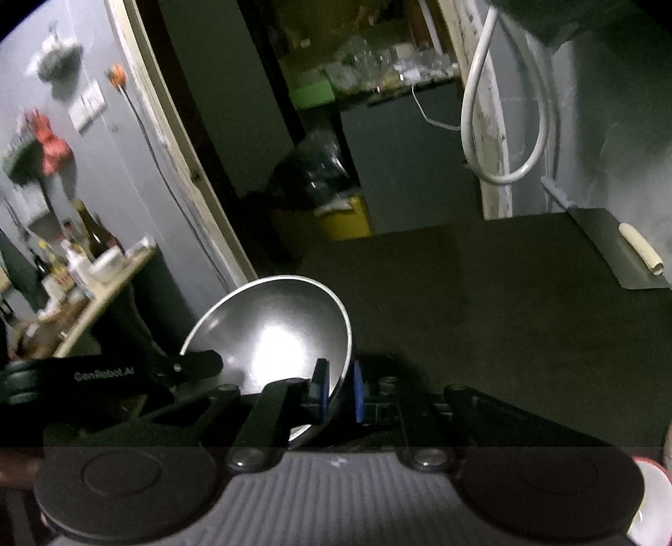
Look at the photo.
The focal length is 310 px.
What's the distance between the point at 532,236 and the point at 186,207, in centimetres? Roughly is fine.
81 cm

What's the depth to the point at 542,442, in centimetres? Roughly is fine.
5 cm

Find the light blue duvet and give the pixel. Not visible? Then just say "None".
None

